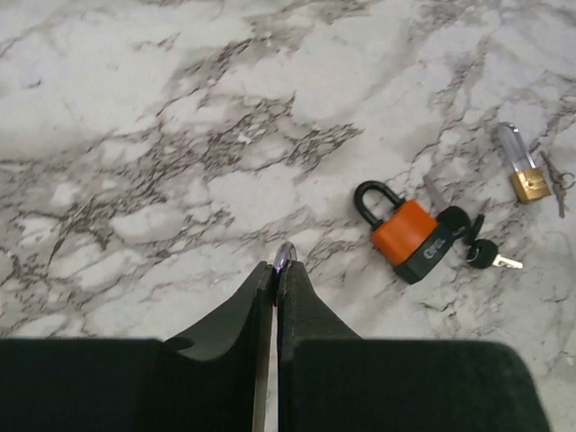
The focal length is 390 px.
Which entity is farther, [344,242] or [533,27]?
[533,27]

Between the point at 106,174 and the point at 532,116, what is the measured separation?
0.37 m

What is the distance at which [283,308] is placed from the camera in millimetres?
97

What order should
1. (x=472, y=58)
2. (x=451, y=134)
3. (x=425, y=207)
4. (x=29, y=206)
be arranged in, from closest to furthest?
(x=29, y=206)
(x=425, y=207)
(x=451, y=134)
(x=472, y=58)

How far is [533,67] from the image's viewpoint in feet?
1.27

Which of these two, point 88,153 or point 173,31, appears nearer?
point 88,153

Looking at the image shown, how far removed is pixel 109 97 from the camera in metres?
0.25

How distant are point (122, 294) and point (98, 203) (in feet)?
0.18

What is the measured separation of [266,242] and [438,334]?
132 mm

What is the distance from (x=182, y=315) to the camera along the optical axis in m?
0.22

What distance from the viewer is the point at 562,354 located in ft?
0.93

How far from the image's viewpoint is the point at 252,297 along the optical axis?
0.10 m

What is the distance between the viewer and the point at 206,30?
11.17 inches

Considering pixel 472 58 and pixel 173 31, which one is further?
pixel 472 58

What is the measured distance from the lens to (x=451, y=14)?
375 mm

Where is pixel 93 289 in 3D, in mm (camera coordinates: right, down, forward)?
(-103, 39, 208)

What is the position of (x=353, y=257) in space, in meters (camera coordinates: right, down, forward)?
(0.044, 0.028, 0.259)

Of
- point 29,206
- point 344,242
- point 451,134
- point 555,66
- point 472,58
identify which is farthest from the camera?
point 555,66

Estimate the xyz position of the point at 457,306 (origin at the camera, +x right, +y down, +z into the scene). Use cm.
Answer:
(11.9, 6.4, 27.0)

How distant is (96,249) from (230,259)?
7.3 centimetres

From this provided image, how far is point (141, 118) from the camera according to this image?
24.7 centimetres

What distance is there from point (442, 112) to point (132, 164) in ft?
0.81

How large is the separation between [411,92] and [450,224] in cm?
12.0
